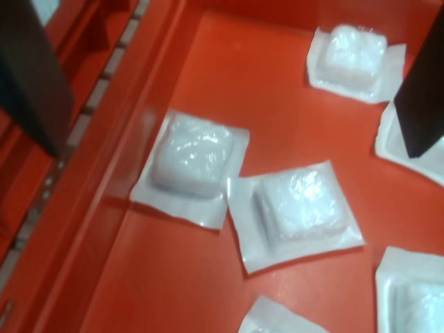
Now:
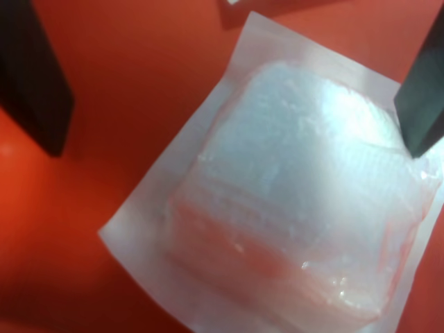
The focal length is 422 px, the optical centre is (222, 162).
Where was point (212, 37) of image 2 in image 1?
[237, 287]
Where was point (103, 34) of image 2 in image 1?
[182, 284]
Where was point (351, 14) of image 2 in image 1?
[307, 274]
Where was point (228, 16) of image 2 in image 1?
[245, 273]
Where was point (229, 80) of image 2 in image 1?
[247, 319]
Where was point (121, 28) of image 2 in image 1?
[191, 280]
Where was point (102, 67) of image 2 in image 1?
[183, 307]
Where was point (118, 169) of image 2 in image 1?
out of view
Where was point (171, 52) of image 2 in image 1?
[217, 297]
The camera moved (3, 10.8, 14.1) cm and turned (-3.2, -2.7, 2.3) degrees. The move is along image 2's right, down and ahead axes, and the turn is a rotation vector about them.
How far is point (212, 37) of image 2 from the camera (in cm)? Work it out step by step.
Same point in image 1: (237, 287)
Lens distortion: small
Without the rotation = (237, 287) rotated by (3.2, 2.7, -2.3) degrees = (261, 261)
Parallax in y = 261 - 37 = 224 px
Pixels from centre = 261 - 162 = 99 px
Depth = (focal length * move down - pixels from centre * move ahead) / parallax = (422 * 10.8 - 99 * 14.1) / 224 = (4557.6 - 1395.9) / 224 = 3161.7 / 224 = 14.1 cm
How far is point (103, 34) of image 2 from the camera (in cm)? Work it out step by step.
Same point in image 1: (182, 284)
Lens distortion: small
Without the rotation = (182, 284) rotated by (3.2, 2.7, -2.3) degrees = (207, 260)
Parallax in y = 260 - 34 = 226 px
Pixels from centre = 260 - 162 = 98 px
Depth = (focal length * move down - pixels from centre * move ahead) / parallax = (422 * 10.8 - 98 * 14.1) / 226 = (4557.6 - 1381.8) / 226 = 3175.8 / 226 = 14.1 cm
